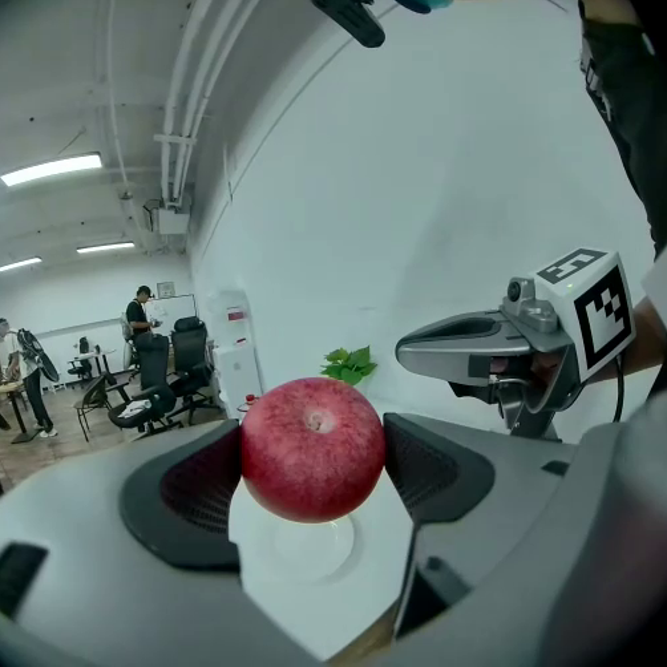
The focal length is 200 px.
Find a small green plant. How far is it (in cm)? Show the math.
Location: (356, 370)
Edge pixels: (323, 368), (376, 364)
Size in the image = √((376 - 323)² + (368 - 364)²) = 53 px
Physical size ≈ 17.1 cm
Depth = focal length × physical size / size in the image = 200 × 17.1 / 53 = 64.5 cm
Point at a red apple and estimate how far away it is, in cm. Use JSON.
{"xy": [312, 441], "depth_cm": 6.7}
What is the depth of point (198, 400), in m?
2.14
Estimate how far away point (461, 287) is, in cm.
39.8
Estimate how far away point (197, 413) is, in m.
2.04
